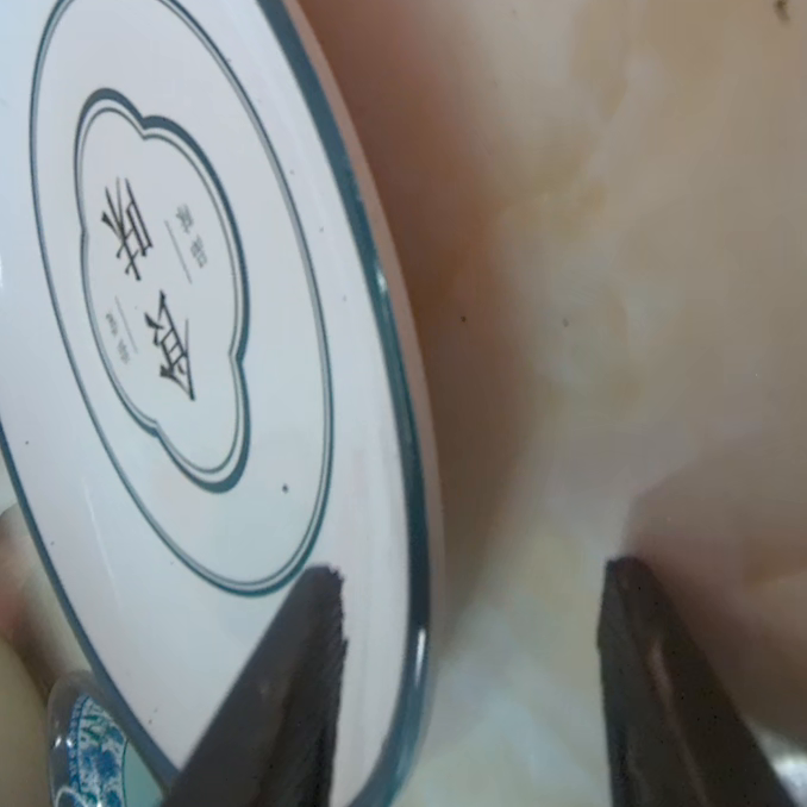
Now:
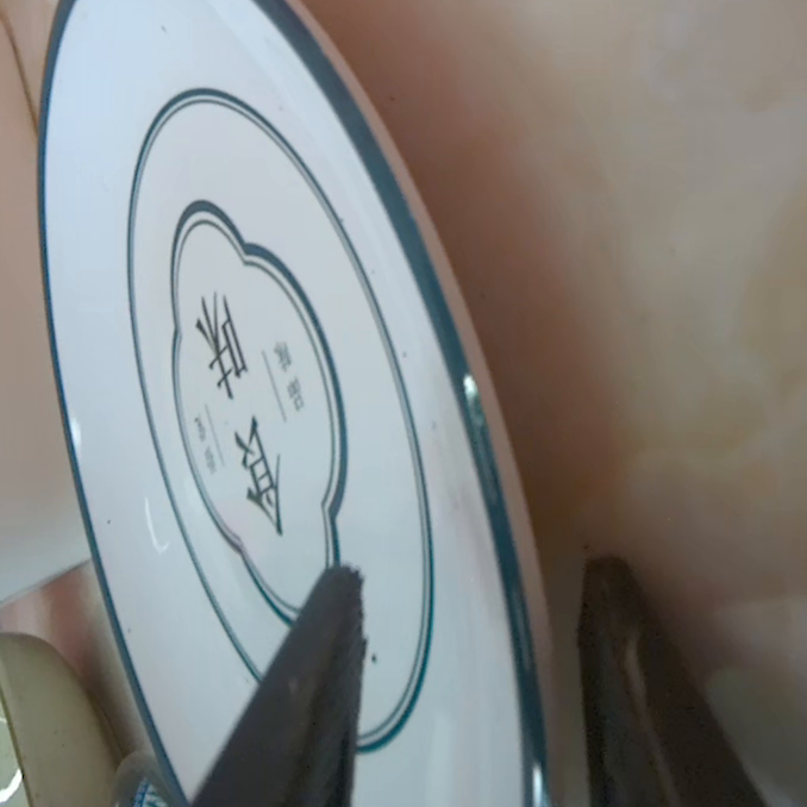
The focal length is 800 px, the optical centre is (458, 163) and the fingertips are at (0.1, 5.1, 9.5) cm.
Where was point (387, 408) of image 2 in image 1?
[282, 236]
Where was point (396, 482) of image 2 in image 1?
[294, 306]
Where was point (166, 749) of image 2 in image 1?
[100, 659]
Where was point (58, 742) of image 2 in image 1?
out of view
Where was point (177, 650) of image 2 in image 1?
[100, 551]
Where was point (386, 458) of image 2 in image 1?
[283, 285]
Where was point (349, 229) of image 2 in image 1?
[238, 69]
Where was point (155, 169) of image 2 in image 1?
[53, 66]
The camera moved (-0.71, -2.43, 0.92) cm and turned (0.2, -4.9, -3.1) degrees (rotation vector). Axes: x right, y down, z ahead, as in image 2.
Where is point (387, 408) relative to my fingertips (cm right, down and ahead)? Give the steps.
Same point in image 1: (282, 236)
Lens distortion: small
Without the rotation = (282, 236) rotated by (-0.2, 4.9, 3.1) degrees = (349, 230)
Shift in y = 230 - 408 = -178 px
Pixels from centre = 230 - 163 = 67 px
Depth = (focal length * move down - pixels from centre * move ahead) / shift = (800 * (-2.43) - 67 * 0.92) / (-178) = (-1944 - 61.64) / (-178) = -2005.64 / (-178) = 11.3 cm
Right of the camera ~ -1.0 cm
Down from the camera ~ 3.2 cm
From the fingertips = (right, down, depth) - fingertips = (-1.0, 3.2, 11.3) - (0.1, 5.1, 9.5) = (-1.1, -1.9, 1.8) cm
Between the fingers? no
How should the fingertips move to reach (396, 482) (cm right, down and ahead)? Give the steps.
Same point in image 1: (294, 306)
Lens distortion: small
Without the rotation = (294, 306) rotated by (-0.2, 4.9, 3.1) degrees = (357, 300)
Shift in y = 300 - 482 = -182 px
Pixels from centre = 300 - 163 = 137 px
Depth = (focal length * move down - pixels from centre * move ahead) / shift = (800 * (-2.43) - 137 * 0.92) / (-182) = (-1944 - 126.04) / (-182) = -2070.04 / (-182) = 11.4 cm
Right of the camera ~ -0.9 cm
Down from the camera ~ 4.2 cm
From the fingertips = (right, down, depth) - fingertips = (-0.9, 4.2, 11.4) - (0.1, 5.1, 9.5) = (-1.0, -0.9, 1.9) cm
Between the fingers? no
